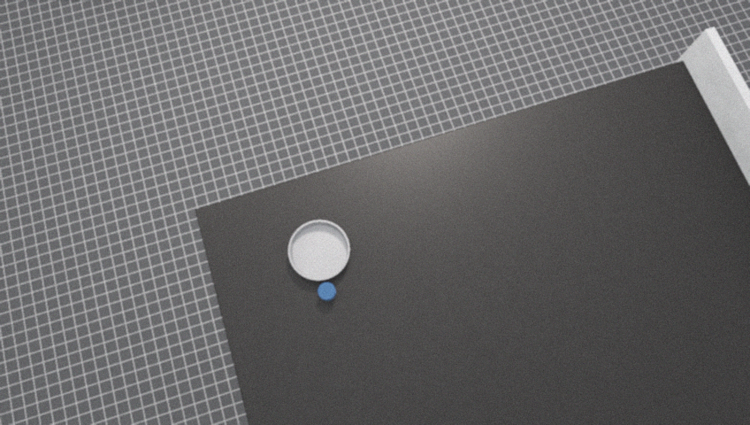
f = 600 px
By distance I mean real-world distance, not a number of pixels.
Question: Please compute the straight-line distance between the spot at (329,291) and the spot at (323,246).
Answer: 98 mm

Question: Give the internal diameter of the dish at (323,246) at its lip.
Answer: 118 mm

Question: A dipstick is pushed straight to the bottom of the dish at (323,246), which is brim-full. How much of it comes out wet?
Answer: 16 mm

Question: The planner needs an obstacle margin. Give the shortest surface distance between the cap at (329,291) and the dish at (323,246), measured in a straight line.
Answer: 7 mm

